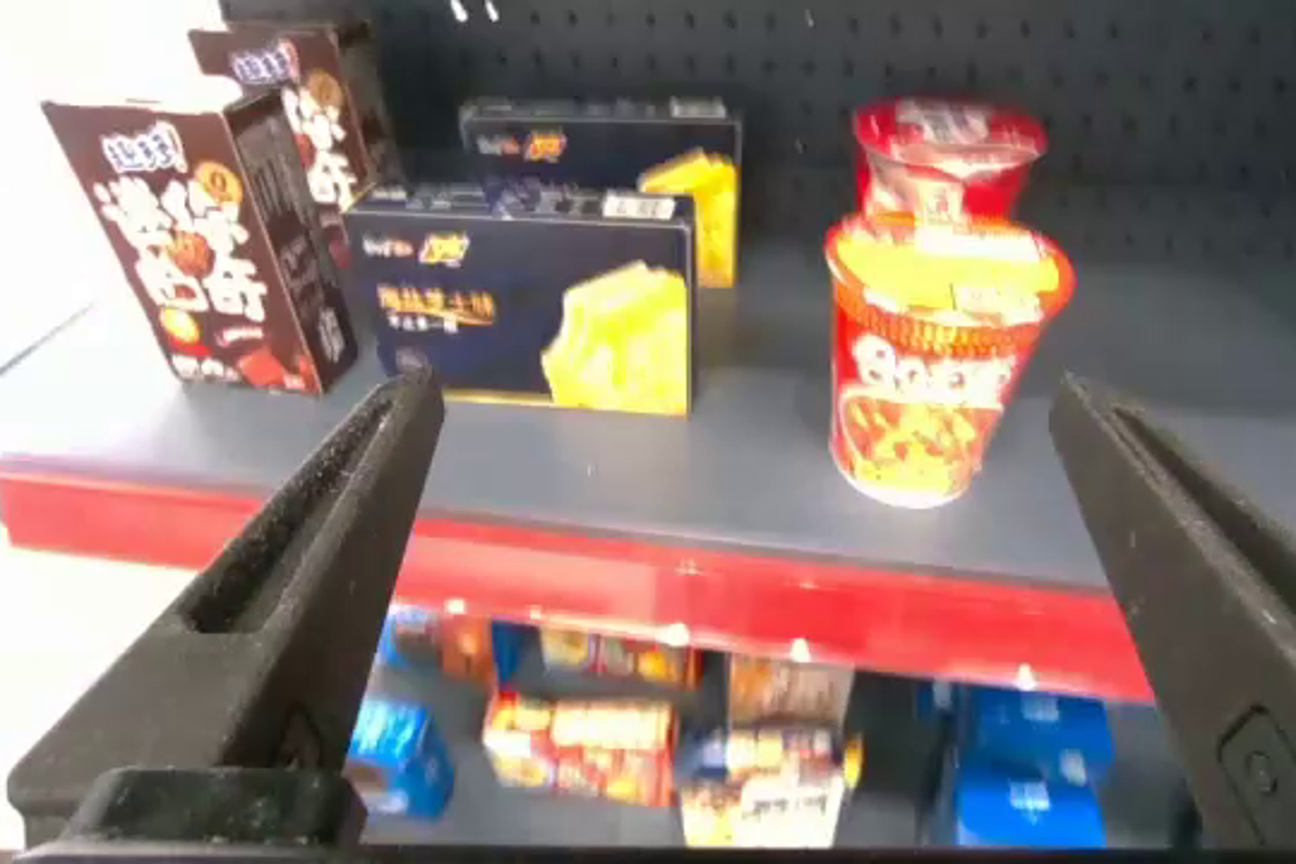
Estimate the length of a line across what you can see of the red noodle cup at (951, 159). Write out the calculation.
True size ≈ 8.4 cm
Edges: (862, 159), (1035, 159)
Size in pixels = 1035 − 862 = 173 px
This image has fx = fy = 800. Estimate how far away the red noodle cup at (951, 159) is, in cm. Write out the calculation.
Distance = focal length × true size / size in pixels = 800 × 8.4 / 173 = 38.8 cm
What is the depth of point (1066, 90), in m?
0.475
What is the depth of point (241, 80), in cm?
44.3
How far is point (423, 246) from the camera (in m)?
0.358
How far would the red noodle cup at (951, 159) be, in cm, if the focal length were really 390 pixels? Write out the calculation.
Distance = focal length × true size / size in pixels = 390 × 8.4 / 173 = 18.9 cm
